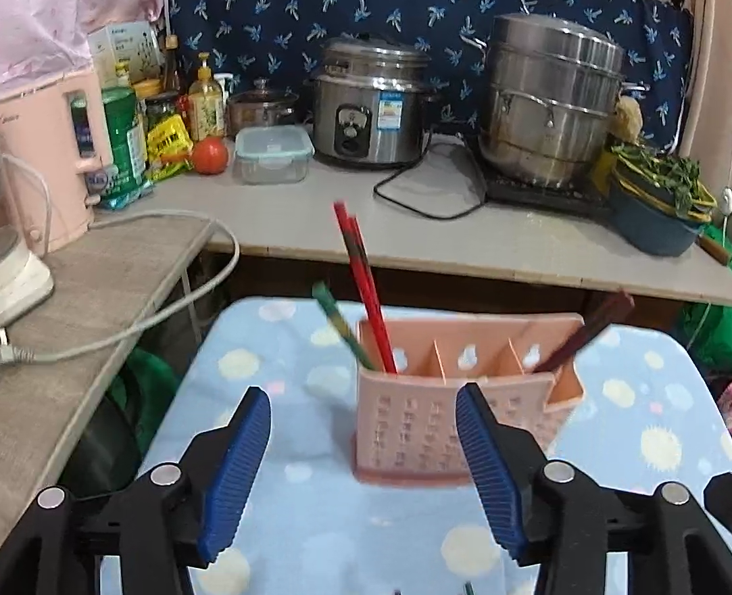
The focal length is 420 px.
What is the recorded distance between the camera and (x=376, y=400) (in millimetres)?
278

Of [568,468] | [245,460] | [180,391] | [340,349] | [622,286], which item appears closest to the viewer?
[568,468]

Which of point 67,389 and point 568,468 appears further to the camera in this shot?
point 67,389

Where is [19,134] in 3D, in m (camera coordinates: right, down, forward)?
(-0.452, -0.208, 0.368)

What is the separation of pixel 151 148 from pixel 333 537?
83.0 centimetres

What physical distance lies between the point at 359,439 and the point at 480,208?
54.1 centimetres

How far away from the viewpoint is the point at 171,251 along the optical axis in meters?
0.50

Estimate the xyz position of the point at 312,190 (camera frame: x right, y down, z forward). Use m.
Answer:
(-0.097, -0.195, 0.736)

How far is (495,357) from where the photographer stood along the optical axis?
0.33m

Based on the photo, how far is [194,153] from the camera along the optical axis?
29.48 inches

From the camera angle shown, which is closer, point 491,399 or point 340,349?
point 491,399

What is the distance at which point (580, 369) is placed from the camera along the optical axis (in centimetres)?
46.1

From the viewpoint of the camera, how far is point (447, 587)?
0.27 m

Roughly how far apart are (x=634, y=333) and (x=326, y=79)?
70.5cm

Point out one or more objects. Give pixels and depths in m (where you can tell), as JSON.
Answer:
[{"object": "side shelf", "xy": [22, 386], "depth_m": 0.297}, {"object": "dark chopstick", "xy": [587, 335], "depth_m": 0.244}, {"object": "steel steamer pot", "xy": [553, 99], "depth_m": 0.613}, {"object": "blue dotted cloth", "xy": [293, 521], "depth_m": 0.310}, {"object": "rice cooker", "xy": [370, 119], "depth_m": 0.740}, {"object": "pink slotted utensil holder", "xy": [448, 406]}]

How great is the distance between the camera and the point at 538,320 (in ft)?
1.03

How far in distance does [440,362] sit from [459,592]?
192 millimetres

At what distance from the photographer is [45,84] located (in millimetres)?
374
